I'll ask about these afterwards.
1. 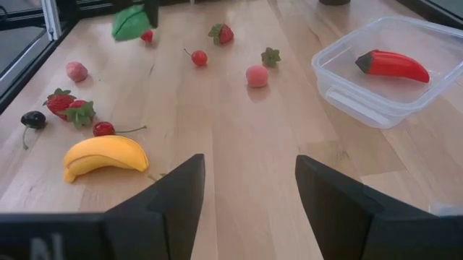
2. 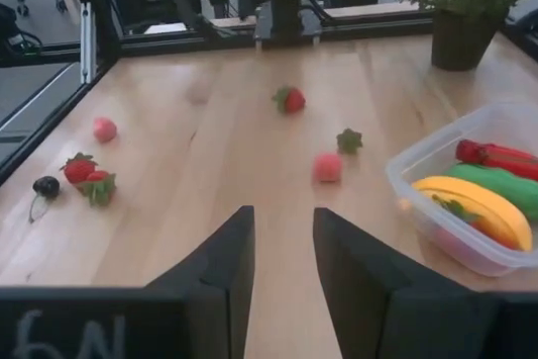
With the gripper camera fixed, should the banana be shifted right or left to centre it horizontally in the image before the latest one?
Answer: right
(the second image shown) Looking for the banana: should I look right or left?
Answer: right
